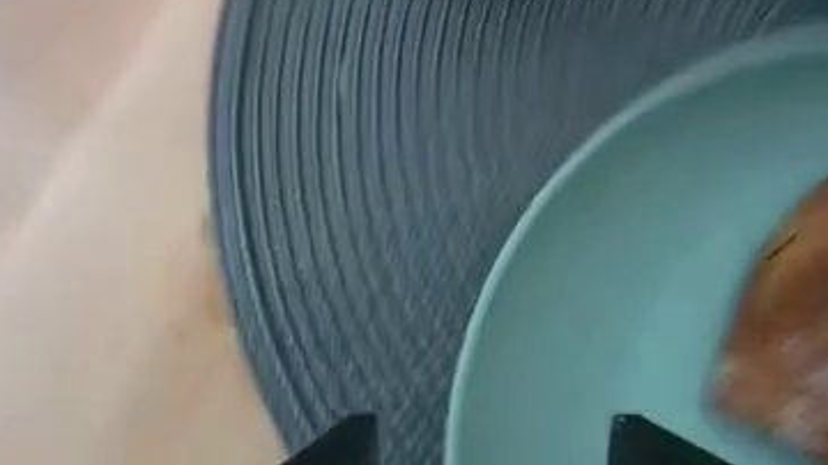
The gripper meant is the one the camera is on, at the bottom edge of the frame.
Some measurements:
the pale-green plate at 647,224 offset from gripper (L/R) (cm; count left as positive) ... -4.3
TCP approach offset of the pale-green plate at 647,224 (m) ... 0.082
